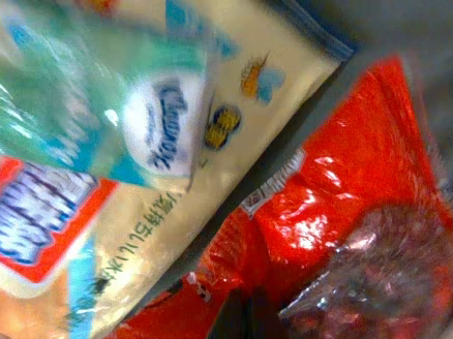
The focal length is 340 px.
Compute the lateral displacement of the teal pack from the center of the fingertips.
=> 4.7 centimeters left.
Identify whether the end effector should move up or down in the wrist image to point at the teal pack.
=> Up.
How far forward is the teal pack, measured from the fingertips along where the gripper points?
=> About 3.5 centimeters.
